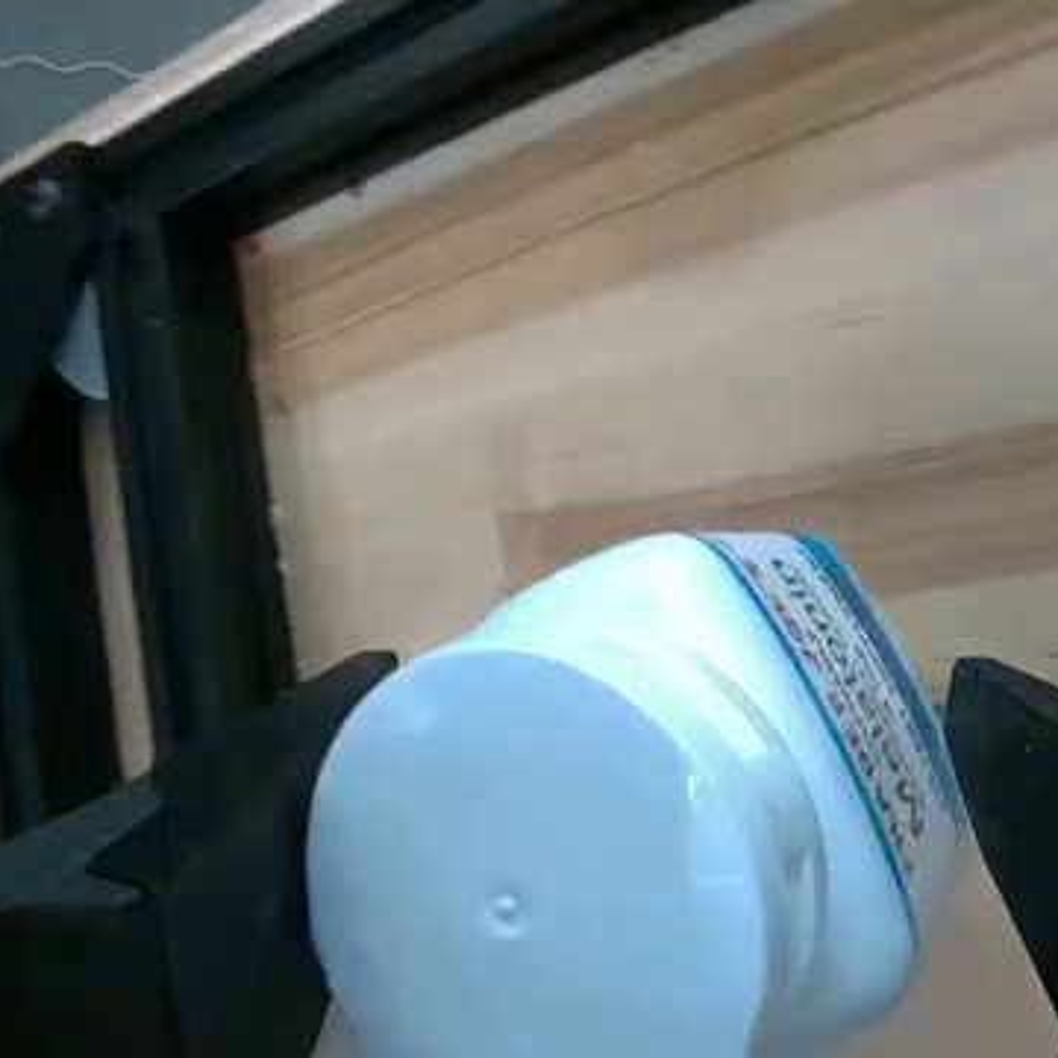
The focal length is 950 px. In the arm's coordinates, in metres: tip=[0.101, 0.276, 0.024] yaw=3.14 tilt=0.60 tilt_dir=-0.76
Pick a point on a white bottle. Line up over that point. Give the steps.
White bottle: pixel (633, 809)
Where the gripper would land: (696, 701)
Error right in the image ≈ 0.014 m, ignoring height (the point only appears left of the landing spot because of the viewpoint)
Error up in the image ≈ -0.001 m
Image right, in the arm's axes = (cos(yaw), sin(yaw)) = (cos(3.14), sin(3.14)) = (-1.000, 0.002)
Image up, in the arm's axes = (-sin(yaw), cos(yaw)) = (-0.002, -1.000)
Move = error right × image right + error up × image up = 0.014 × (-1.000, 0.002) + (-0.001) × (-0.002, -1.000) = (-0.014, 0.001) m
New position = tip + move = (0.101, 0.276) + (-0.014, 0.001) = (0.087, 0.277) m
Length of the move = √((-0.014)² + 0.001²) = 0.014 m
Lined up before the move (within 0.02 m)? 0.014 < 0.02, so yes
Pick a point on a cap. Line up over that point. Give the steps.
Cap: pixel (512, 853)
Where the gripper would land: (696, 701)
Error right in the image ≈ 0.005 m, ignoring height (the point only appears left of the landing spot because of the viewpoint)
Error up in the image ≈ -0.005 m
Image right, in the arm's axes = (cos(yaw), sin(yaw)) = (cos(3.14), sin(3.14)) = (-1.000, 0.002)
Image up, in the arm's axes = (-sin(yaw), cos(yaw)) = (-0.002, -1.000)
Move = error right × image right + error up × image up = 0.005 × (-1.000, 0.002) + (-0.005) × (-0.002, -1.000) = (-0.005, 0.005) m
New position = tip + move = (0.101, 0.276) + (-0.005, 0.005) = (0.096, 0.281) m
Length of the move = √((-0.005)² + 0.005²) = 0.007 m
Lined up before the move (within 0.02 m)? 0.007 < 0.02, so yes
